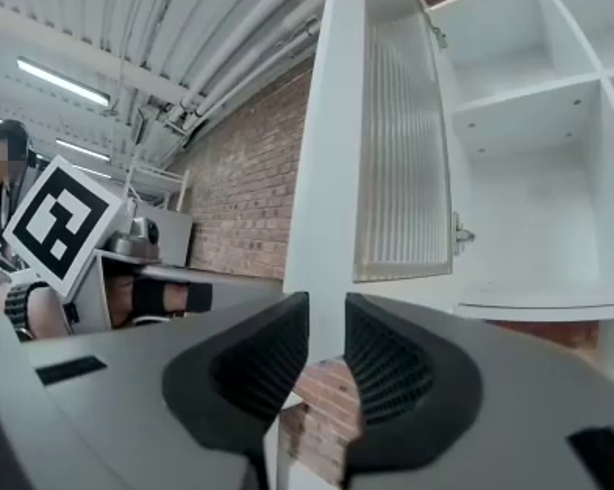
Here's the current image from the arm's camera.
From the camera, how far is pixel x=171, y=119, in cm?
It's about 222.0 centimeters away.
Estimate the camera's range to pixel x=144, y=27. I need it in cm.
Approximately 122.9 centimeters.
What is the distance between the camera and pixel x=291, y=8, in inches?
The camera is 36.9 inches from pixel x=291, y=8.
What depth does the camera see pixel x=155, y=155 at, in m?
Roughly 3.563 meters from the viewpoint.
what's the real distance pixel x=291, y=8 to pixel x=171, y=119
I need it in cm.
Around 193.0 centimeters, point to point.
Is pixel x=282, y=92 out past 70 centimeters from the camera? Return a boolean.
True
